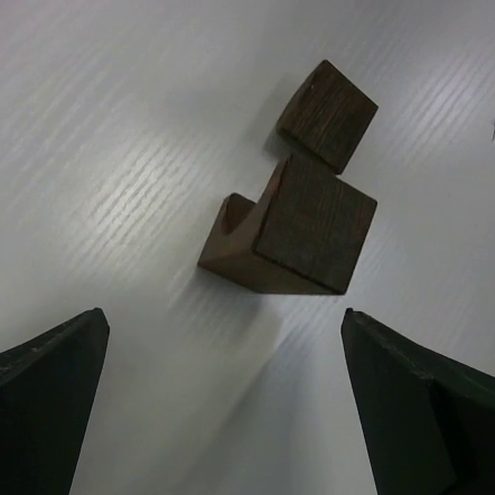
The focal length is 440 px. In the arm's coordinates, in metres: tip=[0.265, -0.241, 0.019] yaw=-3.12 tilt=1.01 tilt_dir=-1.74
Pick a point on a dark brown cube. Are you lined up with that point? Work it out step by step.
Dark brown cube: pixel (325, 120)
Spot straight below the gripper: (209, 323)
Error right in the image: about 0.042 m
Error up in the image: about 0.077 m
Image right, in the arm's axes = (cos(yaw), sin(yaw)) = (cos(-3.12), sin(-3.12)) = (-1.000, -0.022)
Image up, in the arm's axes = (-sin(yaw), cos(yaw)) = (0.022, -1.000)
Move = error right * image right + error up * image up = 0.042 * (-1.000, -0.022) + 0.077 * (0.022, -1.000) = (-0.040, -0.078) m
Target = tip + move = (0.265, -0.241) + (-0.040, -0.078) = (0.225, -0.319) m
Length of the move = sqrt((-0.040)^2 + (-0.078)^2) = 0.088 m
Lined up (within 0.02 m)? 0.088 >= 0.02, so no
